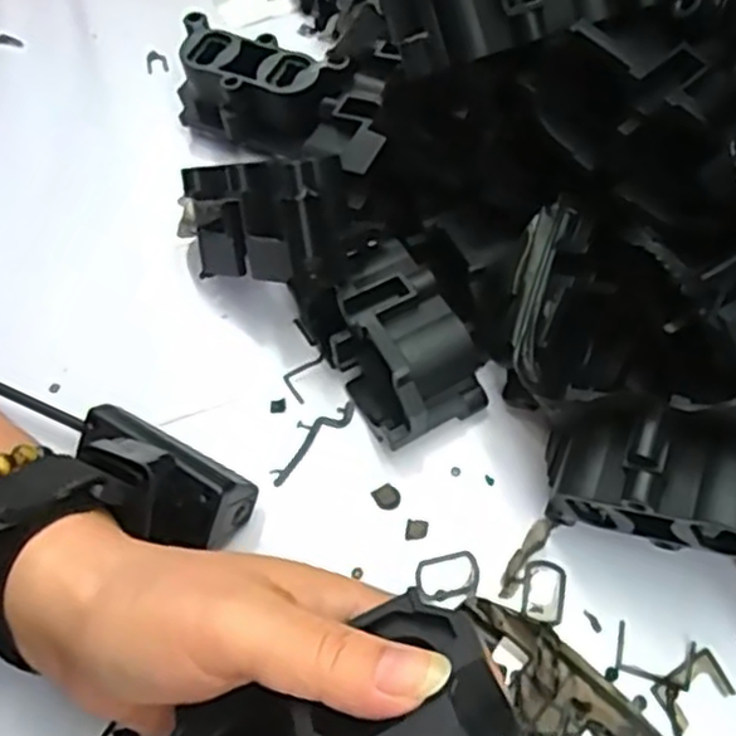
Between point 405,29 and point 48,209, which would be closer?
point 405,29

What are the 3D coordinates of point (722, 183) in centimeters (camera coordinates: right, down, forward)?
(10.7, -5.6, 22.5)

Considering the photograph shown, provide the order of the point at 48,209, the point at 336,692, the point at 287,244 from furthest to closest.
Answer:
1. the point at 48,209
2. the point at 287,244
3. the point at 336,692

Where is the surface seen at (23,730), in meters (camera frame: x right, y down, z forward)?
(-0.117, 0.125, 0.308)

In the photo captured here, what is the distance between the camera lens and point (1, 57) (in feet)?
1.67

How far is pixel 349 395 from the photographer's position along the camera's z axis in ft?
1.20

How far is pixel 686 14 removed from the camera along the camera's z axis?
0.27m

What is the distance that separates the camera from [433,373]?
33.0 cm

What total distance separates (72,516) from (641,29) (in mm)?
259

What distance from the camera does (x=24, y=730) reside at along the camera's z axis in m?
0.31

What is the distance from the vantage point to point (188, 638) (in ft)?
0.74

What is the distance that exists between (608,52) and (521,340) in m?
0.11

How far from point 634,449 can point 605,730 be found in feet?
0.34

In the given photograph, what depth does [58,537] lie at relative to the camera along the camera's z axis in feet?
0.88

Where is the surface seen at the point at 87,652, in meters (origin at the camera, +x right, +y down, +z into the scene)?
(-0.076, 0.078, 0.243)

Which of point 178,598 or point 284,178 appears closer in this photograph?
point 178,598

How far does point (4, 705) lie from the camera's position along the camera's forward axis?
0.31m

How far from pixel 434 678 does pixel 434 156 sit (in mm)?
223

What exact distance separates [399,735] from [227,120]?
324 mm

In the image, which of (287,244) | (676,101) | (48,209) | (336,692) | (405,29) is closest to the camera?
(336,692)

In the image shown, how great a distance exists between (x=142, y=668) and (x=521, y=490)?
0.17 m

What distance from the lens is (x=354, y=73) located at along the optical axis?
424 mm

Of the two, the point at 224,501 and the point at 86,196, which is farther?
the point at 86,196
